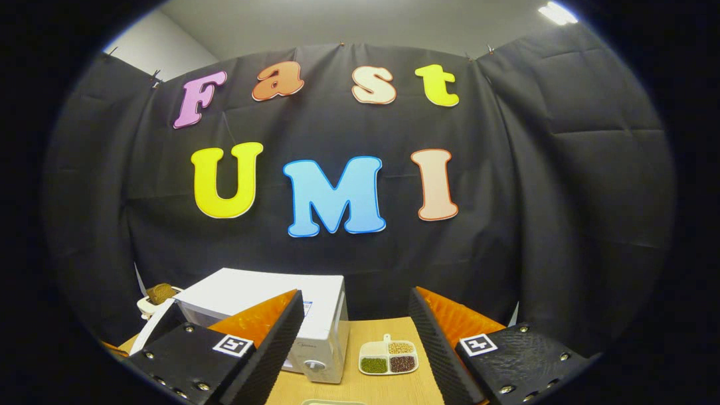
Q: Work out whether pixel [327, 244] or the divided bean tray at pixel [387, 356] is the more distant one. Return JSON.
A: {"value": "pixel [327, 244]"}
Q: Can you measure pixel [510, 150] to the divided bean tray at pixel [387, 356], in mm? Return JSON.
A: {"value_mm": 920}
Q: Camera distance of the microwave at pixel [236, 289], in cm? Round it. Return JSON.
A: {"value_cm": 42}
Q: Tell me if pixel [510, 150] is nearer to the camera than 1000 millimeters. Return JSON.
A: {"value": true}
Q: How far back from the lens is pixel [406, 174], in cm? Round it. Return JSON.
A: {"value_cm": 73}
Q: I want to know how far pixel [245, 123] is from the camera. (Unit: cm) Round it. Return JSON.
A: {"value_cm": 68}
